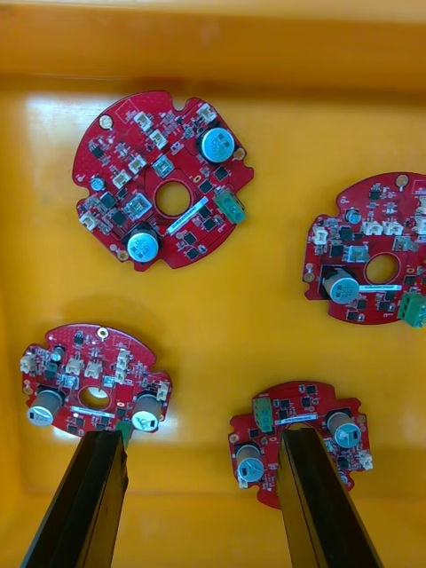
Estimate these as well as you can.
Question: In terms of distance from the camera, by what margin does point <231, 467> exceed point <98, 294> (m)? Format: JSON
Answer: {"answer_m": 0.034}

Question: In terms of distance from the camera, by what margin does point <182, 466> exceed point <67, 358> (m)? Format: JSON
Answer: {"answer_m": 0.036}

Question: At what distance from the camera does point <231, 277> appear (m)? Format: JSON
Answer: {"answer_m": 0.207}

